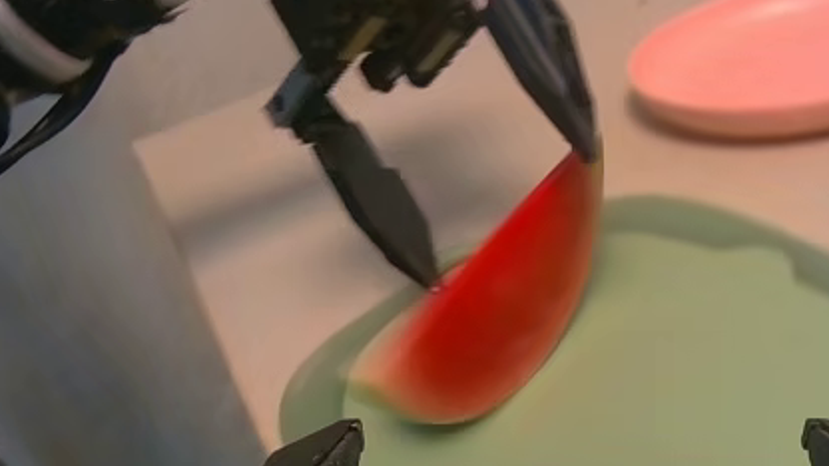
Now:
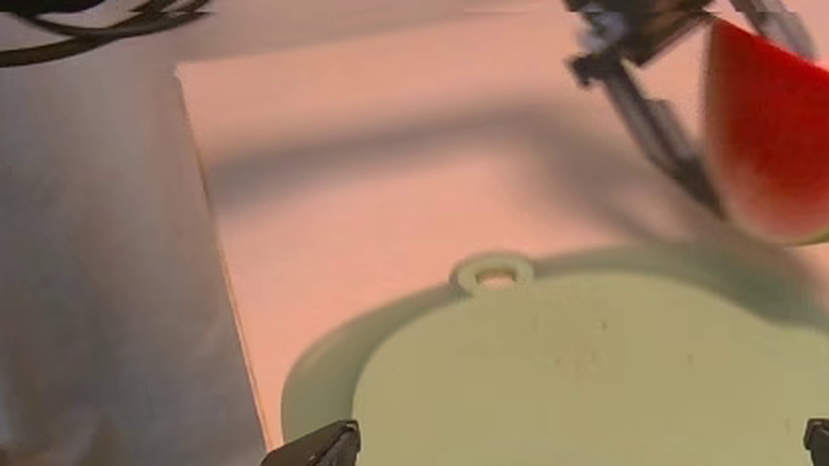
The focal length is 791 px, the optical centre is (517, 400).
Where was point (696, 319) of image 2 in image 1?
[644, 264]
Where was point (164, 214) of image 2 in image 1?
[159, 287]
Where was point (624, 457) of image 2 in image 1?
[593, 405]
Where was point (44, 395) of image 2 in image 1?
out of view
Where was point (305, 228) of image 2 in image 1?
[274, 266]
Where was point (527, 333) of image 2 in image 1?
hidden
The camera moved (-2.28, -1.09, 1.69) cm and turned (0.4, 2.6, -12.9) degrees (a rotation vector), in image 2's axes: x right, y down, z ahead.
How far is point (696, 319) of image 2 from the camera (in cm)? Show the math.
Match in image 1: (644, 264)
Lens distortion: small
Corrected for the turn = (644, 264) rotated by (-0.4, -2.6, 12.9) degrees = (634, 298)
Shift in x = 634 − 696 = -62 px
Pixels from centre = 634 − 517 = 117 px
Depth = (focal length × move right − pixels from centre × move ahead) ÷ shift = (791 × (-2.28) − 117 × 1.69) ÷ (-62) = (-1803.48 − 197.73) ÷ (-62) = -2001.21 ÷ (-62) = 32.3 cm
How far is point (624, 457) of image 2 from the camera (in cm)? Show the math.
Match in image 1: (593, 405)
Lens distortion: small
Corrected for the turn = (593, 405) rotated by (-0.4, -2.6, 12.9) degrees = (554, 423)
Shift in x = 554 − 624 = -70 px
Pixels from centre = 554 − 517 = 37 px
Depth = (focal length × move right − pixels from centre × move ahead) ÷ shift = (791 × (-2.28) − 37 × 1.69) ÷ (-70) = (-1803.48 − 62.53) ÷ (-70) = -1866.01 ÷ (-70) = 26.7 cm
